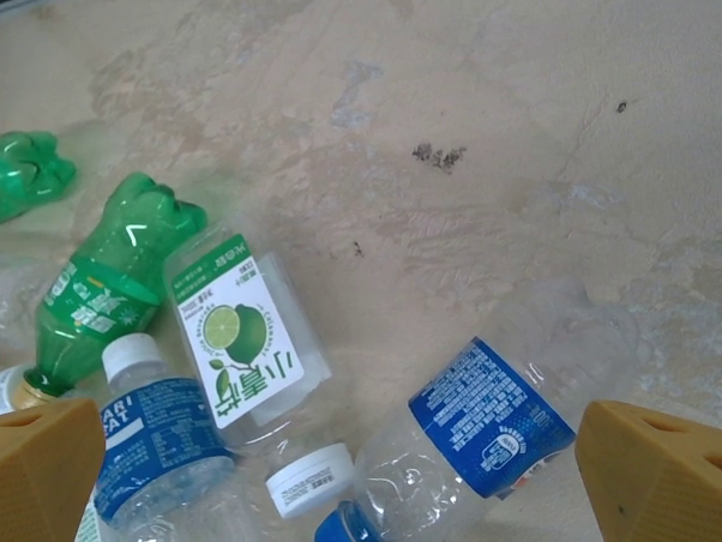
Prompt: Compared to the Pocari Sweat bottle at column 499, row 413, is the green bottle at column 14, row 175 more to the left or to the right in this photo?
[1] left [2] right
Response: 1

Prompt: The white cap at column 134, row 349 stays where it is. Does the lime-labelled bottle at column 275, row 392 need to be moved left or right to reach it?
[1] right [2] left
Response: 2

Prompt: Take the Pocari Sweat bottle at column 499, row 413 as the reference point: in the frame, is the green bottle at column 14, row 175 up or down from it?
[1] up [2] down
Response: 1

Prompt: in the photo, does the green bottle at column 14, row 175 have to go down or up to get to the lime-labelled bottle at column 275, row 392?
[1] down [2] up
Response: 1

